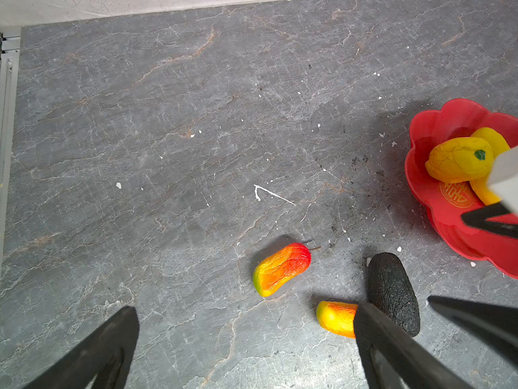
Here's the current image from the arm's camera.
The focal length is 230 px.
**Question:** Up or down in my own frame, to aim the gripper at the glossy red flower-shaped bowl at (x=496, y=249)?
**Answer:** It's down.

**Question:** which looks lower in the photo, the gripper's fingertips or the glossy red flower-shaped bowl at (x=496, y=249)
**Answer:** In the photo, the gripper's fingertips appear lower than the glossy red flower-shaped bowl at (x=496, y=249).

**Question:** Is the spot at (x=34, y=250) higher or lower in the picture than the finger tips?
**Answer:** In the picture, the spot at (x=34, y=250) appears higher than the finger tips.

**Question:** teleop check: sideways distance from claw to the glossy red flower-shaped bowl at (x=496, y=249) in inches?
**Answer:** Just about 14.0 inches to the right.

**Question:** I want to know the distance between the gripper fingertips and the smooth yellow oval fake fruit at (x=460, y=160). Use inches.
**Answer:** 15.2 inches away.

